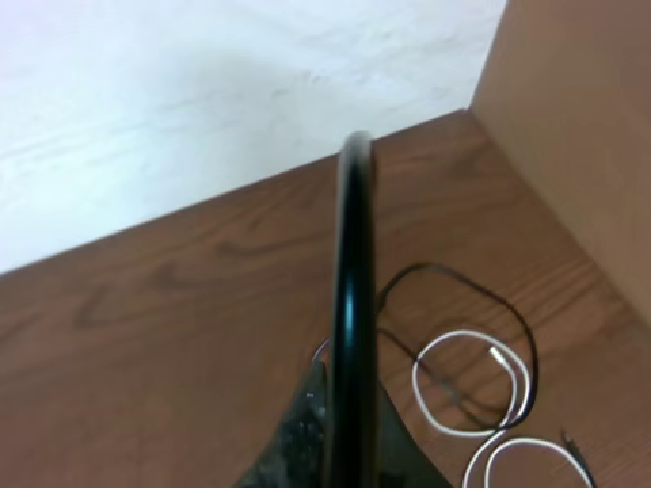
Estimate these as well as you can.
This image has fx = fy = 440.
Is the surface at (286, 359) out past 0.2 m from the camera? yes
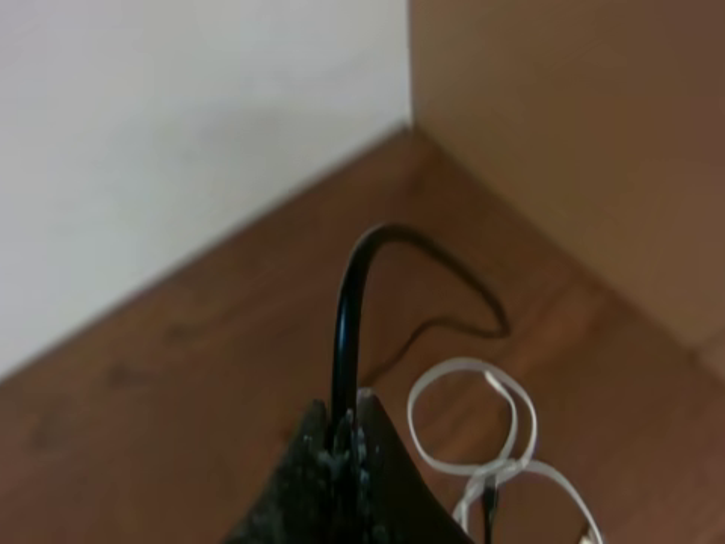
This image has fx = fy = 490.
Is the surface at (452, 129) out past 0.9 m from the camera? no
